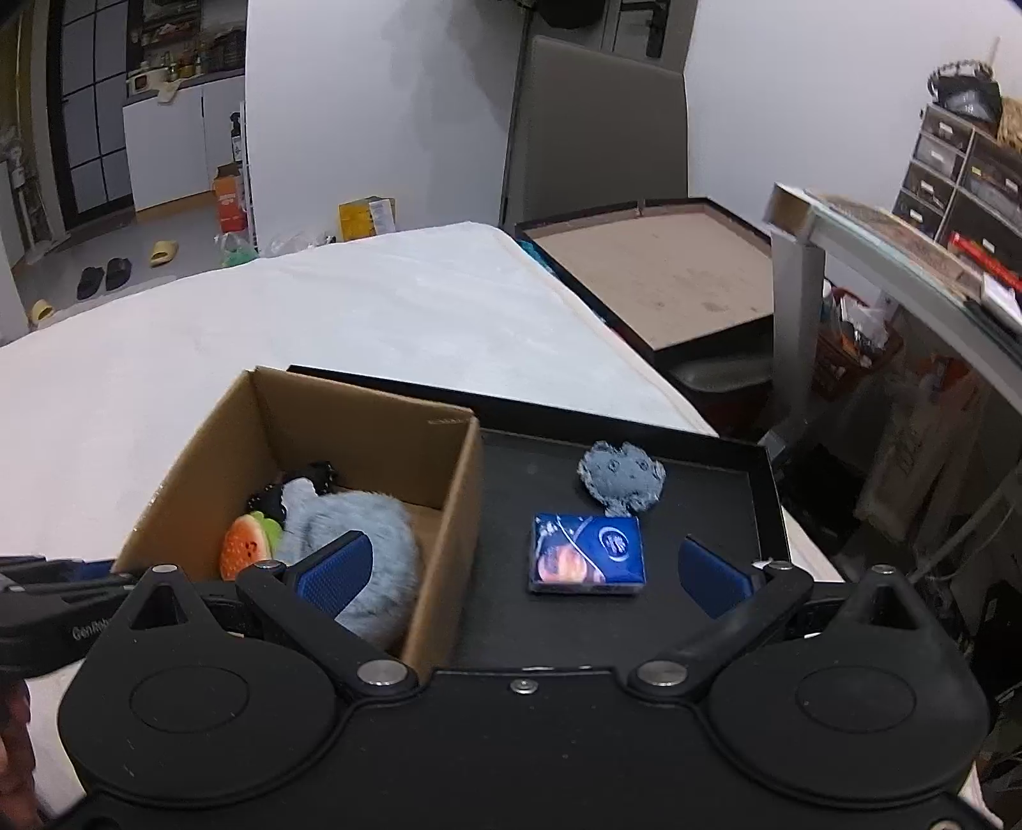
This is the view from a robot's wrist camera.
Query: If a pan meant to centre the black tray at (718, 497) went the wrong way, which edge of the view would the black tray at (718, 497) drift toward, left or right?
Result: right
Query: If the robot grabbed at the view's centre and missed the black tray at (718, 497), which way should the next attempt move, left or right?
Result: right
